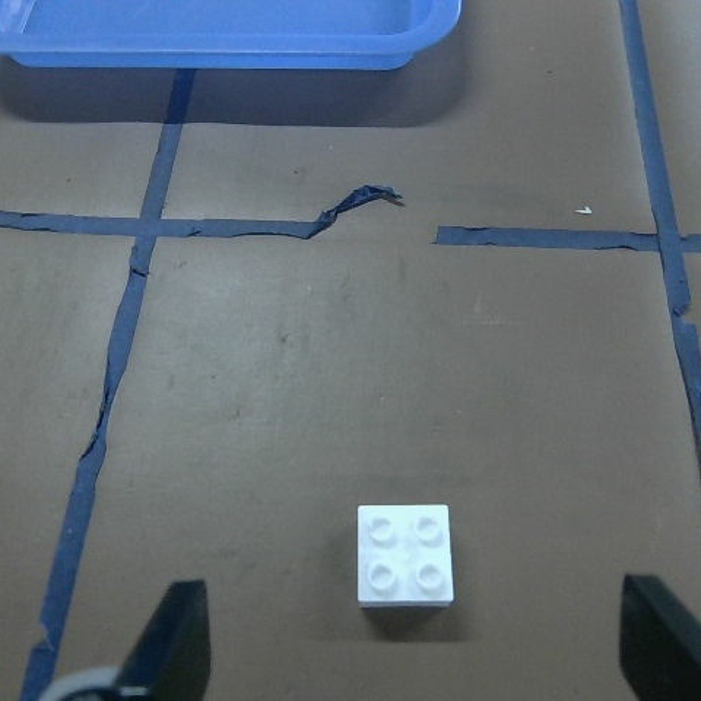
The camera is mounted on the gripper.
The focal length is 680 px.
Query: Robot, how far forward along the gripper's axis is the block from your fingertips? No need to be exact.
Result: 0.07 m
